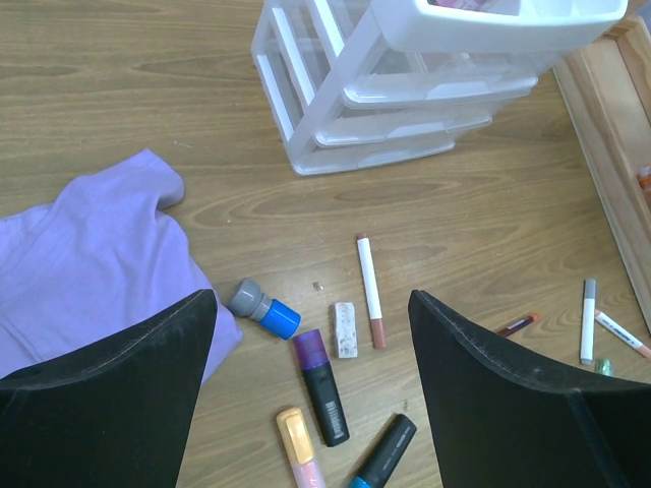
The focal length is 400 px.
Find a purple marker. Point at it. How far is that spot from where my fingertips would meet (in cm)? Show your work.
Where the fingertips would meet: pixel (311, 299), depth ≈ 14.9 cm
Purple marker: pixel (308, 345), depth ≈ 37.1 cm
Forward = object depth - fingertip depth = 37.1 - 14.9 = 22.2 cm
Right of the fingertips ≈ -1.2 cm
Down from the fingertips ≈ 7.1 cm
Straight-line distance = √(forward² + right² + down²) = √(22.2² + (-1.2)² + 7.1²) = 23.3 cm
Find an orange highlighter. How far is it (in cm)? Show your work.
Location: (295, 434)
Edge pixels: (287, 454), (313, 446)
Size in pixels = √((313 - 287)² + (454 - 446)²) = 27 px
Real size ≈ 2.3 cm
Distance from the camera = focal length × real size / size in pixels = 400 × 2.3 / 27 = 34.1 cm
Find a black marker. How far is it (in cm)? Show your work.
Location: (380, 463)
Edge pixels: (373, 449), (396, 464)
Size in pixels = √((396 - 373)² + (464 - 449)²) = 27 px
Real size ≈ 2.5 cm
Distance from the camera = focal length × real size / size in pixels = 400 × 2.5 / 27 = 37.0 cm
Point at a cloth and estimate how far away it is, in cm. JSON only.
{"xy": [94, 261], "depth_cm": 30.7}
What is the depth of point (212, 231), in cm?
38.1
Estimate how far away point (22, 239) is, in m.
0.31
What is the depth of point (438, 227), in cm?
49.0
